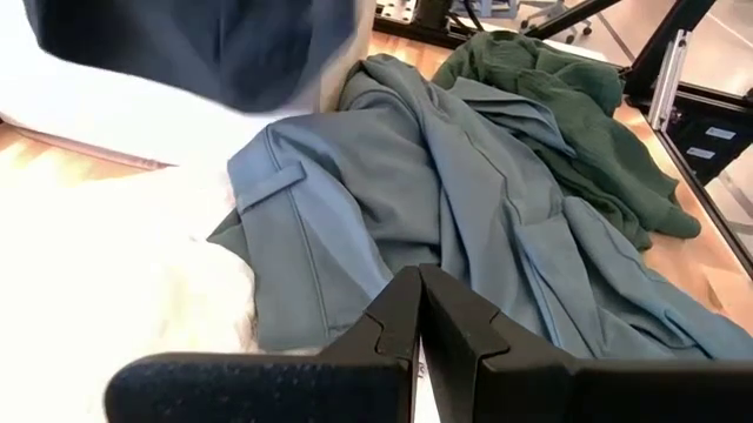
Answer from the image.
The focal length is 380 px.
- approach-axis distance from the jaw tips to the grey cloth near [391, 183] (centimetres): 18.6
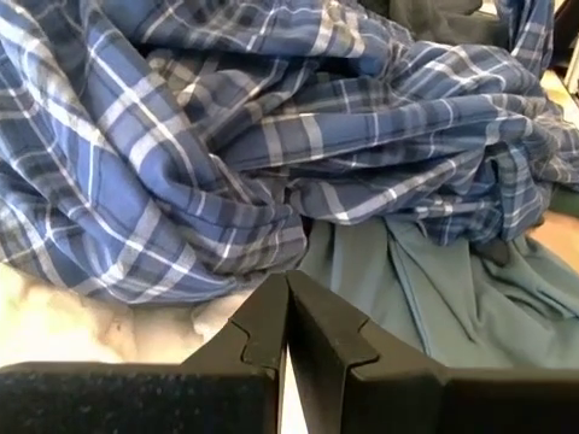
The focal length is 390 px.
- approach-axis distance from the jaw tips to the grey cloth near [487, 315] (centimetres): 12.3
